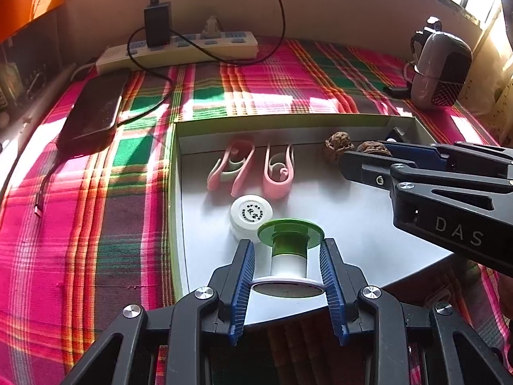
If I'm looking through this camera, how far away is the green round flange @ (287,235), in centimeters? 11
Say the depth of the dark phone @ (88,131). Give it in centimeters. 18
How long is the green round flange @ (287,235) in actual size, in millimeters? 31
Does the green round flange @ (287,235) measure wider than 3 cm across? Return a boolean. False
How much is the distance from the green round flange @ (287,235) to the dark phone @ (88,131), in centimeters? 22
